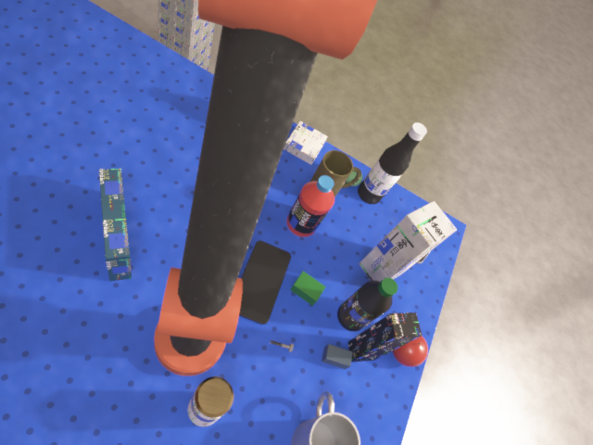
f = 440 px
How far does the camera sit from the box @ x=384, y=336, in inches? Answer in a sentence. It's 27.6 in away.
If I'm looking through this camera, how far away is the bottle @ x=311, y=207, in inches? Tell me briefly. Somewhere near 32.5 in.
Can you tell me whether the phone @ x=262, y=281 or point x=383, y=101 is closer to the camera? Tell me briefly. The phone @ x=262, y=281, by the look of it.
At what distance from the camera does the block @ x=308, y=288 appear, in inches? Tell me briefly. Around 32.8 in.
